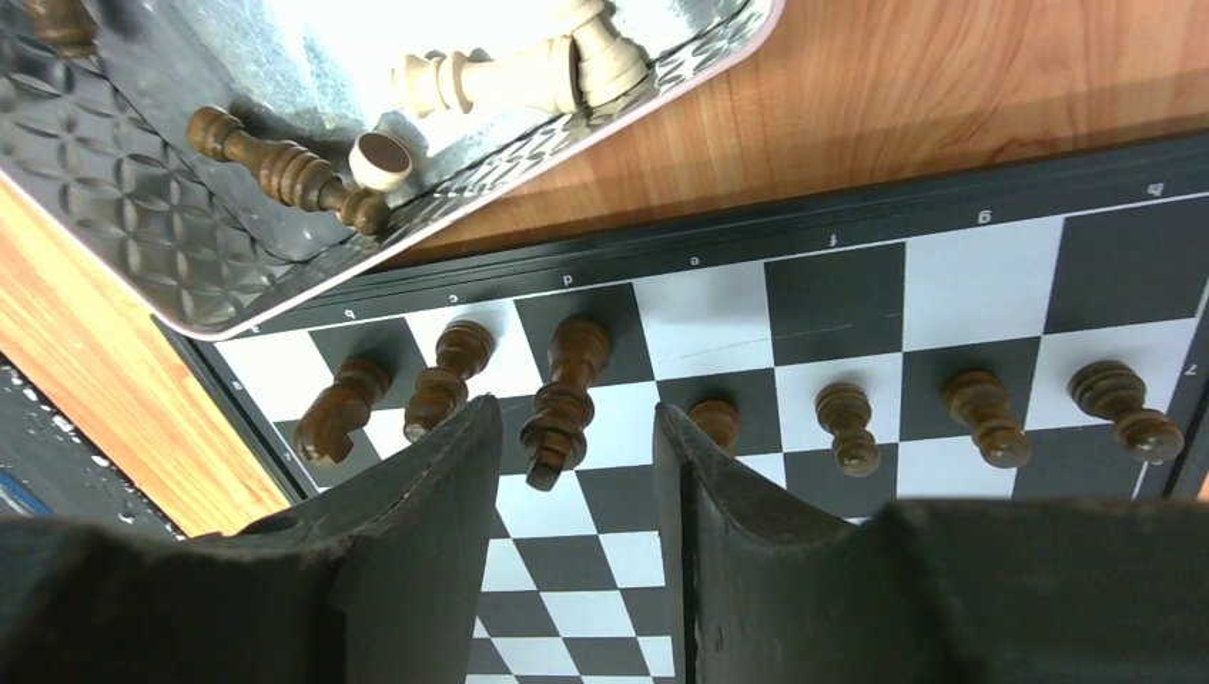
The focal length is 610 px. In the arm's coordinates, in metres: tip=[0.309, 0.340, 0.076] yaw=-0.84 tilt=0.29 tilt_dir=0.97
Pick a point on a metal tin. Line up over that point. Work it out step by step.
Metal tin: at (220, 255)
Spot straight below the gripper: (574, 412)
Offset right in the picture ≈ -0.112 m
Offset up in the picture ≈ 0.019 m
Picture right, in the arm's axes = (cos(yaw), sin(yaw)) = (cos(-0.84), sin(-0.84)) = (0.667, -0.745)
Picture up, in the arm's axes = (-sin(yaw), cos(yaw)) = (0.745, 0.667)
Move = offset right × picture right + offset up × picture up = -0.112 × (0.667, -0.745) + 0.019 × (0.745, 0.667) = (-0.061, 0.096) m
Goal = tip + move = (0.309, 0.340) + (-0.061, 0.096) = (0.248, 0.436) m
Distance to move = √((-0.061)² + 0.096²) = 0.114 m
Already lined up (within 0.02 m)? 0.114 ≥ 0.02, so no
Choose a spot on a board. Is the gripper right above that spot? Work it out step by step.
Board: at (1021, 270)
Spot straight below the gripper: (574, 412)
Offset right in the picture ≈ 0.112 m
Offset up in the picture ≈ 0.025 m
Picture right, in the arm's axes = (cos(yaw), sin(yaw)) = (cos(-0.84), sin(-0.84)) = (0.667, -0.745)
Picture up, in the arm's axes = (-sin(yaw), cos(yaw)) = (0.745, 0.667)
Move = offset right × picture right + offset up × picture up = 0.112 × (0.667, -0.745) + 0.025 × (0.745, 0.667) = (0.093, -0.067) m
Goal = tip + move = (0.309, 0.340) + (0.093, -0.067) = (0.402, 0.273) m
Distance to move = √(0.093² + (-0.067)²) = 0.115 m
Lined up (within 0.02 m)? 0.115 ≥ 0.02, so no
